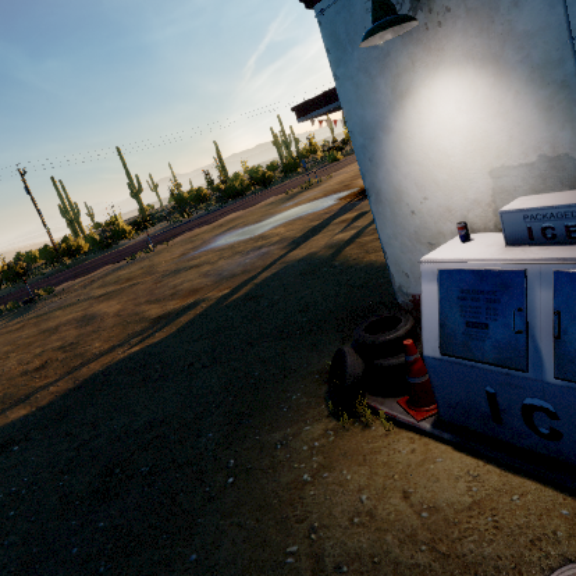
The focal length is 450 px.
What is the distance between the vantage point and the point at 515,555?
2967 mm

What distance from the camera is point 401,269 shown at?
5009 mm

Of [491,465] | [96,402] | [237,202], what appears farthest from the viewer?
[237,202]

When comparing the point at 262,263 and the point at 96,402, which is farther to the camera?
the point at 262,263

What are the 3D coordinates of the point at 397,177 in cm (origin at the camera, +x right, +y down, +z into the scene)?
(111, -114, 450)

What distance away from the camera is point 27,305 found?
846 inches

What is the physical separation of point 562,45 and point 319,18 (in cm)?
237

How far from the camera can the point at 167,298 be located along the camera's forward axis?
1367cm

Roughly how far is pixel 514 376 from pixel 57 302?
20155 millimetres

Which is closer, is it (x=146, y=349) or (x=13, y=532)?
(x=13, y=532)

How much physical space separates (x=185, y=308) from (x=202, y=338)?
2868mm

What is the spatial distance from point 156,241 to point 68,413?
22045 millimetres

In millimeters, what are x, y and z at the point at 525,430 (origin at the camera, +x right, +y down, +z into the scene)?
(1786, 1065, 3443)

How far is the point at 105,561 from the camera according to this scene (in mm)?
4359

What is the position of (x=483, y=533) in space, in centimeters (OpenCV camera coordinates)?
(134, 168, 317)

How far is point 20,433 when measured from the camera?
7900mm

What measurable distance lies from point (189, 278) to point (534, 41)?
519 inches

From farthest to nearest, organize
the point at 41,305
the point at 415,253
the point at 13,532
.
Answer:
the point at 41,305
the point at 13,532
the point at 415,253

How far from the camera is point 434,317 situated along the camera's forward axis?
3.83 m

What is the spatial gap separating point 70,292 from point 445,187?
20.7 m

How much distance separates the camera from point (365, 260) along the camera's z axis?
10504mm

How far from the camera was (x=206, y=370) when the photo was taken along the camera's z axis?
7676 millimetres

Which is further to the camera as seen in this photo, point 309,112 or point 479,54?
point 309,112
